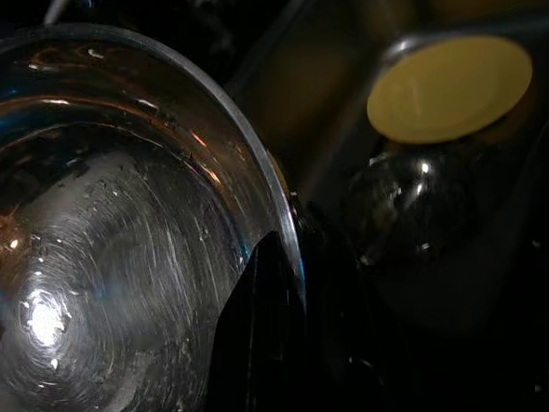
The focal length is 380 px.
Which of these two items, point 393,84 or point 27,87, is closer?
point 27,87

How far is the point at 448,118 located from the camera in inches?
18.90

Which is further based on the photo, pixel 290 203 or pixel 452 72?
pixel 452 72

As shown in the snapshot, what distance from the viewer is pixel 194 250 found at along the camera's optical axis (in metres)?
0.13

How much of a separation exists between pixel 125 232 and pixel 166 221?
0.060 feet

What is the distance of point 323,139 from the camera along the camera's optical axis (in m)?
0.55

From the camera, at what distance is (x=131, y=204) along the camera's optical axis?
0.14 m

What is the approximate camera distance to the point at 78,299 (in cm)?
14.2

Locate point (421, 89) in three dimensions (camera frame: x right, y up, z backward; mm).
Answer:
(209, 166, -540)

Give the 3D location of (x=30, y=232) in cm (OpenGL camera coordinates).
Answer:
(-9.8, -1.1, -15.1)

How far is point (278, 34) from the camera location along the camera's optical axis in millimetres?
521

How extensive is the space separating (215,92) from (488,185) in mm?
380

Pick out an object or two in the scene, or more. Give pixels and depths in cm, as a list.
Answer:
- pale yellow round plate [448,87]: 51.4 cm

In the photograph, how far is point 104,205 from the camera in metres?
0.14

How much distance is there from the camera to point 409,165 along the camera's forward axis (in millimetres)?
440

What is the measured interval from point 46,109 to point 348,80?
0.50 meters

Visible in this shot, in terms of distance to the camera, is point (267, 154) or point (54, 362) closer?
point (267, 154)

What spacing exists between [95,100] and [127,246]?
5.3cm
